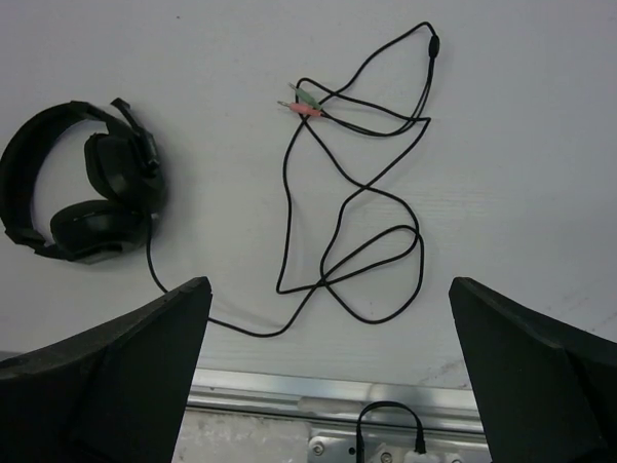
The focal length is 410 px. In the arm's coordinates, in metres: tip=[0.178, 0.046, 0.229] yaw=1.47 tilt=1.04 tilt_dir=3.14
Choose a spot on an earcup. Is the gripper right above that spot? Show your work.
Earcup: at (92, 231)
Spot straight below the gripper: (373, 291)
Error right in the picture ≈ -0.253 m
Error up in the picture ≈ 0.056 m
Picture right, in the arm's axes = (cos(yaw), sin(yaw)) = (cos(1.47), sin(1.47)) = (0.101, 0.995)
Picture up, in the arm's axes = (-sin(yaw), cos(yaw)) = (-0.995, 0.101)
Move = error right × picture right + error up × picture up = -0.253 × (0.101, 0.995) + 0.056 × (-0.995, 0.101) = (-0.081, -0.246) m
New position = tip + move = (0.178, 0.046) + (-0.081, -0.246) = (0.097, -0.200) m
Distance to move = √((-0.081)² + (-0.246)²) = 0.259 m
Lined up (within 0.02 m)? 0.259 ≥ 0.02, so no
